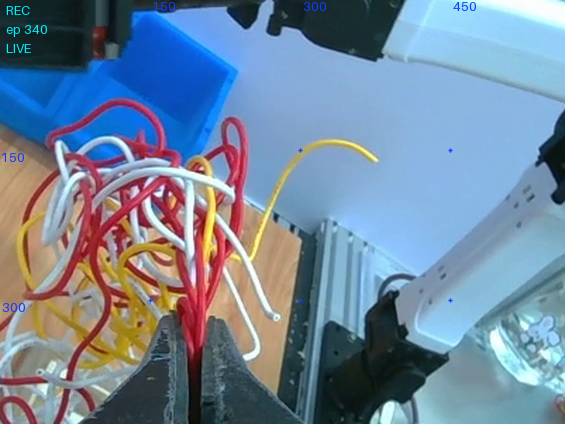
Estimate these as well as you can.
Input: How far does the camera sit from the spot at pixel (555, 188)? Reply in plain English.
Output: The camera is 49.4 centimetres from the spot at pixel (555, 188).
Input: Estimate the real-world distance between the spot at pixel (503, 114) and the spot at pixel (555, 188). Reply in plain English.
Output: About 37.1 centimetres apart.
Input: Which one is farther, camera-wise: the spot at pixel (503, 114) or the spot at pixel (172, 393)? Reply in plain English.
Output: The spot at pixel (503, 114), I'd say.
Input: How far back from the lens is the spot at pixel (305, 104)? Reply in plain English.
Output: Somewhere near 85.2 centimetres.
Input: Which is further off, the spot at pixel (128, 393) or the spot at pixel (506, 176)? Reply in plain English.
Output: Farther: the spot at pixel (506, 176)
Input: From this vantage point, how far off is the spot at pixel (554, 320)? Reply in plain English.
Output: The depth is 94.7 centimetres.
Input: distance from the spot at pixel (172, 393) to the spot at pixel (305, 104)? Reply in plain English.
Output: 78.0 centimetres or so.
